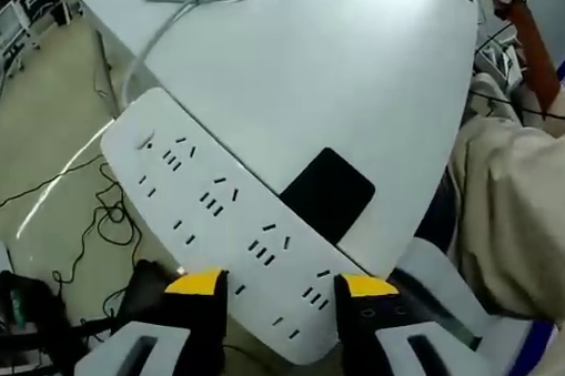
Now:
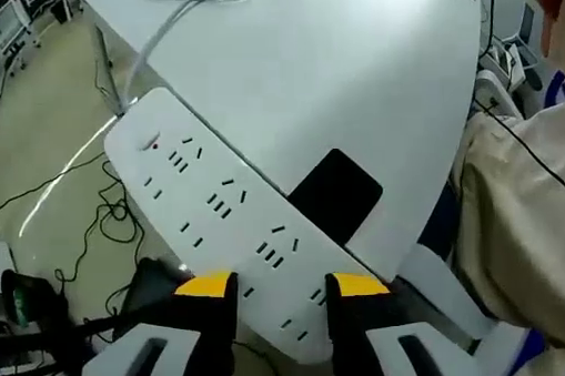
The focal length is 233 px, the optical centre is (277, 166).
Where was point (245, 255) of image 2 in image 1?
[237, 253]
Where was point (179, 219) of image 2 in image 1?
[172, 216]
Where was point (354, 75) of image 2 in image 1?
[348, 76]
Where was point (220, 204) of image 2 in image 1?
[212, 202]
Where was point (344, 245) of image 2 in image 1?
[336, 243]
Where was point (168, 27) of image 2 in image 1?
[165, 29]
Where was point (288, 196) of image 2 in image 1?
[279, 195]
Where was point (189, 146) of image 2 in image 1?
[182, 146]
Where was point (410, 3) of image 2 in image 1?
[406, 6]
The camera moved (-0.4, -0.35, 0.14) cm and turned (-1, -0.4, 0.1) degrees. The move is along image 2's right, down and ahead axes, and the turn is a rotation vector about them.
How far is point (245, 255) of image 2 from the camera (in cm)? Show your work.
Same point in image 1: (237, 253)
Lens distortion: too large to triangulate
Depth by eye ≈ 12.6 cm
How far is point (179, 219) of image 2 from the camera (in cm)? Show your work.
Same point in image 1: (172, 216)
Lens distortion: too large to triangulate
Depth by eye ≈ 13.2 cm
